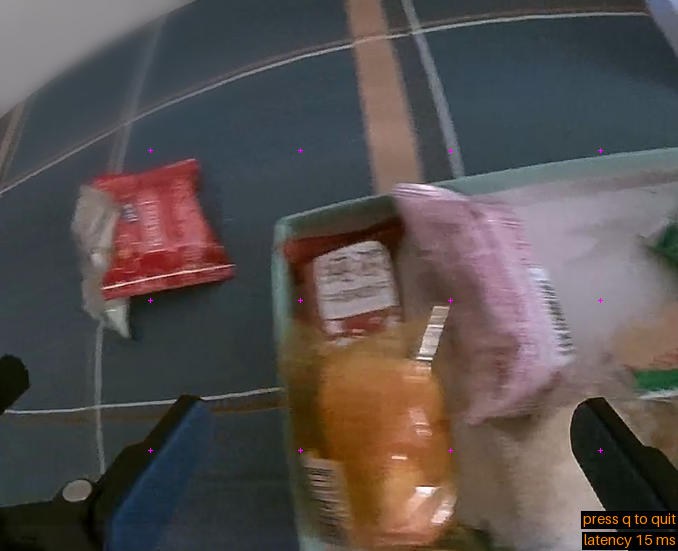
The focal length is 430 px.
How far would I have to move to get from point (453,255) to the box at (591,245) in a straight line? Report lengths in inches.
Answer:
~3.3 inches
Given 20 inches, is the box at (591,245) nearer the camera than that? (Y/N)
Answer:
Y
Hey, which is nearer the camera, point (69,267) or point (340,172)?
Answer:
point (340,172)
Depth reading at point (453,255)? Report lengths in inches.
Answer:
~6.2 inches
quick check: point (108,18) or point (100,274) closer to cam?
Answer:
point (100,274)
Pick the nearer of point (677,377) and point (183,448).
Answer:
point (183,448)
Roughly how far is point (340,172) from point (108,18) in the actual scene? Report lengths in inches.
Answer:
~14.2 inches
